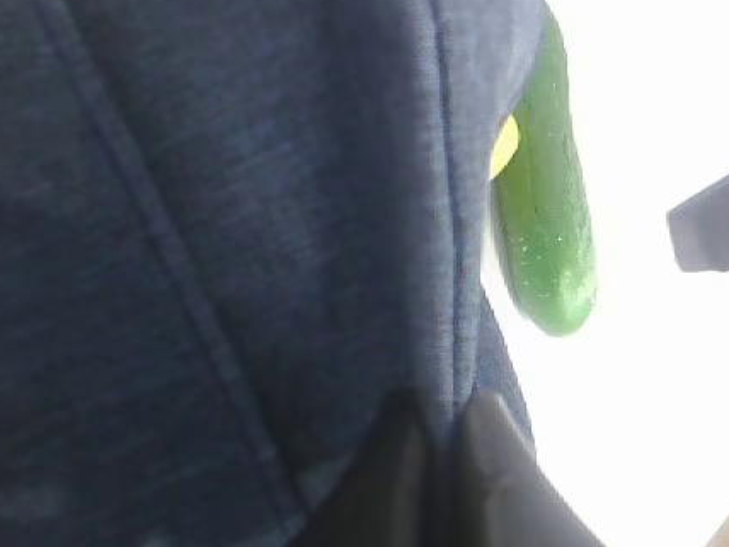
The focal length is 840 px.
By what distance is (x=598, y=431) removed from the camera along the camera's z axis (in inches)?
15.67

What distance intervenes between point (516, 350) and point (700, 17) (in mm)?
305

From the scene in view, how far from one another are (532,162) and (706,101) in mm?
225

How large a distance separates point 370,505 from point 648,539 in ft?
1.19

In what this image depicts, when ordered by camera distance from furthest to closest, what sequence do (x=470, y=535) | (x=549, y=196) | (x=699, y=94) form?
(x=699, y=94) → (x=549, y=196) → (x=470, y=535)

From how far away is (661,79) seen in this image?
49.4cm

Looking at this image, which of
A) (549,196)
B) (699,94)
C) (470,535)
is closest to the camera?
(470,535)

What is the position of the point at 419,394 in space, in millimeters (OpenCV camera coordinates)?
(8, 16, 114)

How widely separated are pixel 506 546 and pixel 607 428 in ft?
1.12

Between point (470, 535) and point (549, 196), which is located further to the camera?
point (549, 196)

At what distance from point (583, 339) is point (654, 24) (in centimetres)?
22.1

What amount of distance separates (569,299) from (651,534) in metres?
0.13

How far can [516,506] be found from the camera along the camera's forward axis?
0.284 feet

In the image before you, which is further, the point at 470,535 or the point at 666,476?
the point at 666,476

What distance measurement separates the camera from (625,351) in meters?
0.42

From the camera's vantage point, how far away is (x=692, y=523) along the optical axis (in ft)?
1.41

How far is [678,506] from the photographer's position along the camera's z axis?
16.78 inches

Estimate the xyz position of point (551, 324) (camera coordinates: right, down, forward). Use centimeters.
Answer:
(8.4, 2.3, 37.4)

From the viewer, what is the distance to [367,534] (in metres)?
0.08

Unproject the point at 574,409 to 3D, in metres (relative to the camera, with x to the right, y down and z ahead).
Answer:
(0.099, 0.064, 0.391)

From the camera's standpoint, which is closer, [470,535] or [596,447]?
[470,535]

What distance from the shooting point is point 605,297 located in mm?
420

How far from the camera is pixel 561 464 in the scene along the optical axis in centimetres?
37.8
